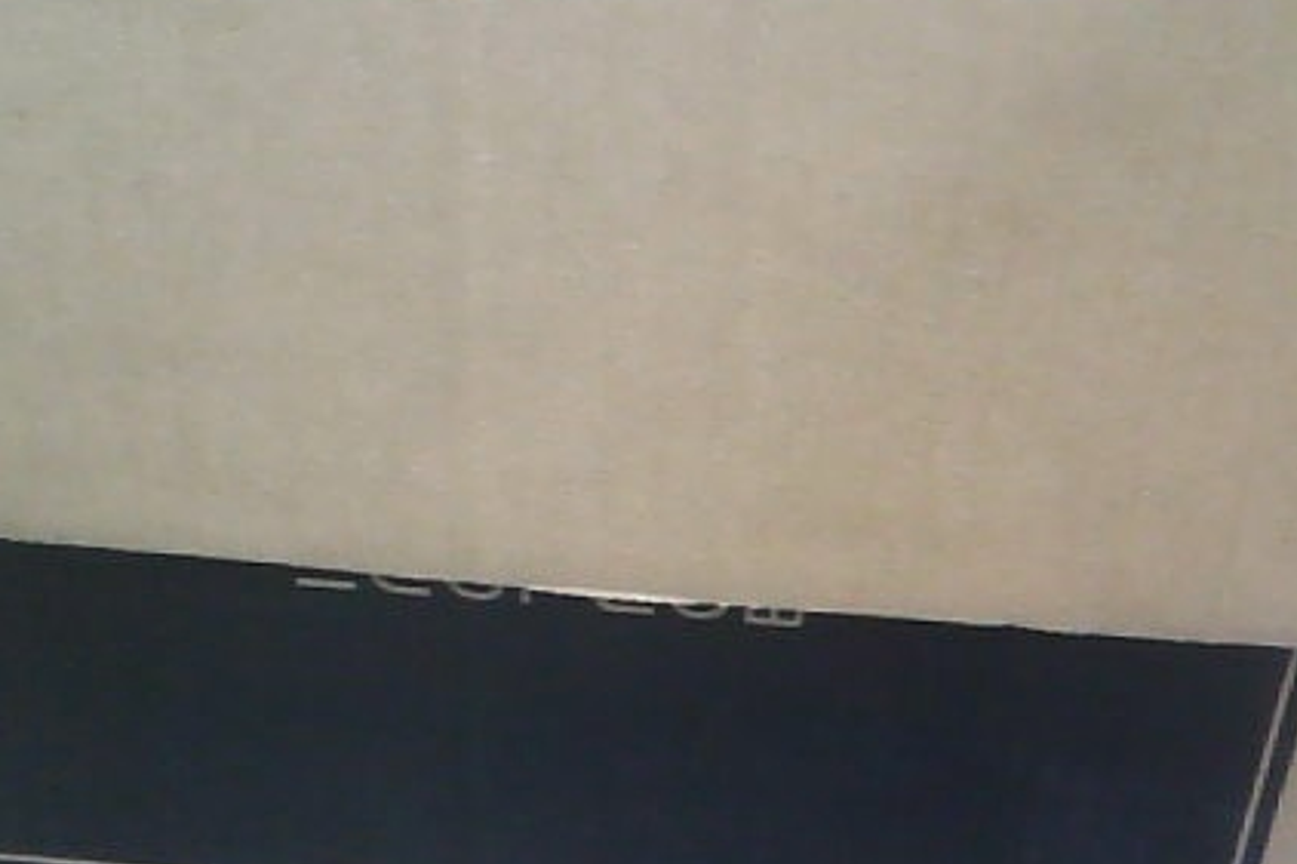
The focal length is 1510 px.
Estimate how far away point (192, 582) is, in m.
0.251
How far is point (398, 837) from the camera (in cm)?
27.6
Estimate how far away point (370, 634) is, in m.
0.254
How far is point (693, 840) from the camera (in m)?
0.274
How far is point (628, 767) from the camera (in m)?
0.265
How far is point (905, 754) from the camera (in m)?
0.262
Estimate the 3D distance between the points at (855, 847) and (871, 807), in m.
0.010
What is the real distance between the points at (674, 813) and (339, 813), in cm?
6.1
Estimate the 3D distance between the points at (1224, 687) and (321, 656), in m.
0.152
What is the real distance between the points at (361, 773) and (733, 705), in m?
0.069
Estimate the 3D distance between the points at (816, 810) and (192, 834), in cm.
11.5
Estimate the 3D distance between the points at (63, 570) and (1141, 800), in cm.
18.6
